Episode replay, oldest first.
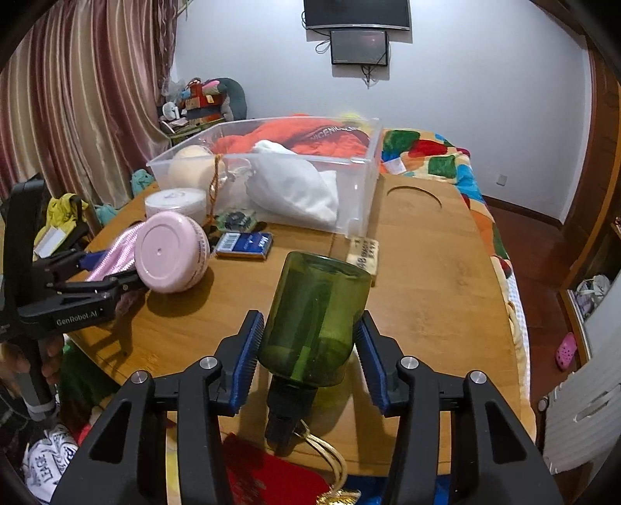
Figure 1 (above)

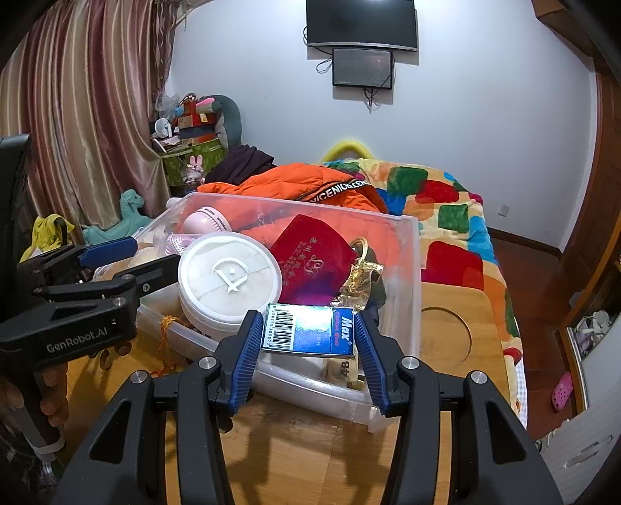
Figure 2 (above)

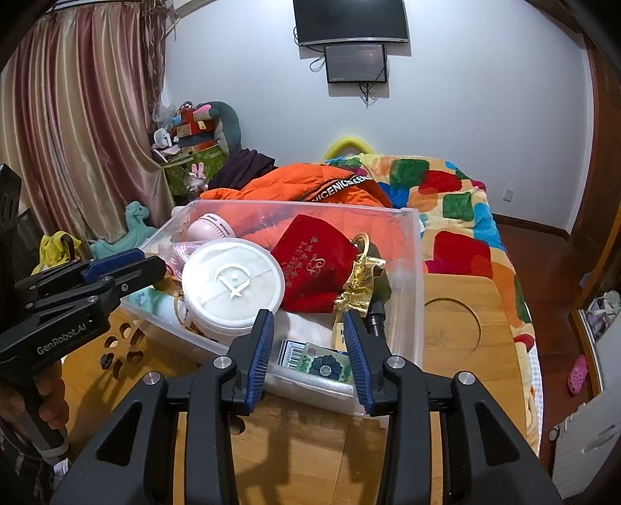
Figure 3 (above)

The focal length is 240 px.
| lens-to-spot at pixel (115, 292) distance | 10.6 centimeters |
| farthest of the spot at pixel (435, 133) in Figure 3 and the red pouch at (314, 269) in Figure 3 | the spot at pixel (435, 133) in Figure 3 |
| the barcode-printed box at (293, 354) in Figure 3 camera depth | 14.1 centimeters |
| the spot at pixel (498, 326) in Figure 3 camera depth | 17.4 centimeters |
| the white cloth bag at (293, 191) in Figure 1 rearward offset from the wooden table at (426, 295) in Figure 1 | 3.6 centimeters |
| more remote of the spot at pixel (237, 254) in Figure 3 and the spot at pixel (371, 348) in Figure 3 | the spot at pixel (237, 254) in Figure 3 |
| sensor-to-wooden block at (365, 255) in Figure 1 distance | 18.4 centimeters |
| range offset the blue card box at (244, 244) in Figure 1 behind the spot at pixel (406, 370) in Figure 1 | 13.5 centimeters |
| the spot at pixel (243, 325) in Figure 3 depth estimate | 12.5 centimeters |
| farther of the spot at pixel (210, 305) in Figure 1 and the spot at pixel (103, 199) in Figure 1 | the spot at pixel (103, 199) in Figure 1 |
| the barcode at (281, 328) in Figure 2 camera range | 11.5 centimeters |
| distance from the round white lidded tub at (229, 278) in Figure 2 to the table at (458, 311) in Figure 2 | 22.2 centimeters |
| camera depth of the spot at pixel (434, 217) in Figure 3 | 59.1 centimeters |
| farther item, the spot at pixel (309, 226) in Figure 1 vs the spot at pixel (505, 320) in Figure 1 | the spot at pixel (309, 226) in Figure 1 |
